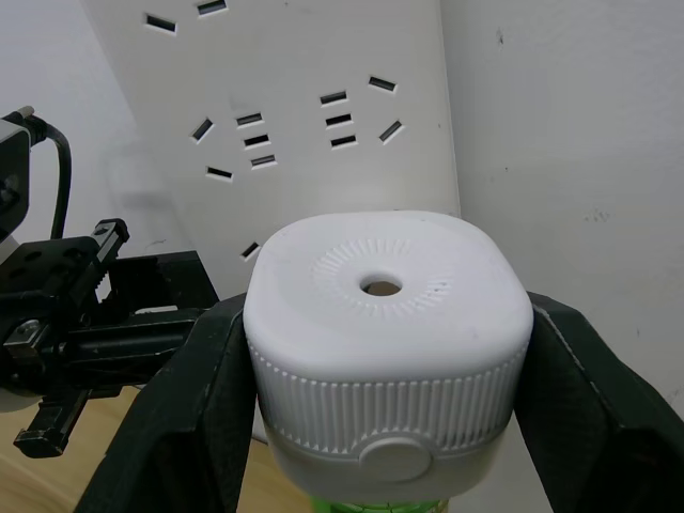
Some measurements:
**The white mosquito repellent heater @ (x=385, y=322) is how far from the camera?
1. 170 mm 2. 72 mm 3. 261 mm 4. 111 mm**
2

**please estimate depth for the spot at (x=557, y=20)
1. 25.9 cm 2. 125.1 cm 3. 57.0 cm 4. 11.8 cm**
4

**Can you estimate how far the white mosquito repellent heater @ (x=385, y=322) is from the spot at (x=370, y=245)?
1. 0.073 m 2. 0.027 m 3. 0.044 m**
2

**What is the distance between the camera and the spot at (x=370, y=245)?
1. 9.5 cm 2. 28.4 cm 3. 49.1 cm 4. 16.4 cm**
1

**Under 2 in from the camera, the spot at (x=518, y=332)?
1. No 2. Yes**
1

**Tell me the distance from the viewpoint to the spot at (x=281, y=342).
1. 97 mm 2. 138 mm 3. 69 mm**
3

